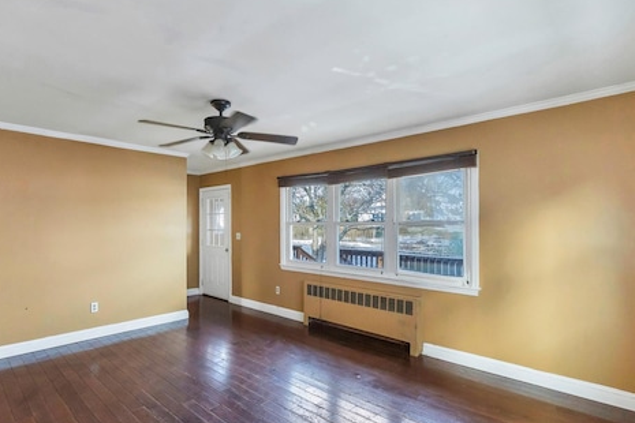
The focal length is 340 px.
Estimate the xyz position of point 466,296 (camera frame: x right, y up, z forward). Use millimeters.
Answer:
(1492, -876, 3524)

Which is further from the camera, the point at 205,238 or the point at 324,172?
the point at 205,238

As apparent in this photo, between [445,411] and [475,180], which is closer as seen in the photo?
[445,411]

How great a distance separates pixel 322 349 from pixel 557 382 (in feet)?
7.08

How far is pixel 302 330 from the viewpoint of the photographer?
176 inches

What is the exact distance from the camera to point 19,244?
3.53 m

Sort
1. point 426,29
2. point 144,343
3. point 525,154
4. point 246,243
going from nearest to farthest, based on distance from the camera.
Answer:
point 426,29 → point 525,154 → point 144,343 → point 246,243

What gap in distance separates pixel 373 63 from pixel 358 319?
9.65ft

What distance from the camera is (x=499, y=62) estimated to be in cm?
241

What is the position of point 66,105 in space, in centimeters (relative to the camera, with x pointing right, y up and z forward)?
(-229, 95, 300)

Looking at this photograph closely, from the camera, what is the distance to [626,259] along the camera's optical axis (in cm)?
277

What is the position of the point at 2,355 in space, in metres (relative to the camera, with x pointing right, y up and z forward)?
(-3.33, -1.52, 3.32)

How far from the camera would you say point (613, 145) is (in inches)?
113

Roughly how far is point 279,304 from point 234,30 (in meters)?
4.11

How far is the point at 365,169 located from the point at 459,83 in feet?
5.62

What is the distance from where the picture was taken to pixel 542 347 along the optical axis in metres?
3.08

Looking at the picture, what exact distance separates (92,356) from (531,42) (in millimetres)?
4650

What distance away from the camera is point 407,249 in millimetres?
4054

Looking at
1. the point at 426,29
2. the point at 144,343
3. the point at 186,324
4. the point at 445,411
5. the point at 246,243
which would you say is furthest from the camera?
the point at 246,243

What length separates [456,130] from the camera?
3671 mm

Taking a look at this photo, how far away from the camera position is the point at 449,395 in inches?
113

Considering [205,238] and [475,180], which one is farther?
[205,238]

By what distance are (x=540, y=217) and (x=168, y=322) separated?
15.2 feet
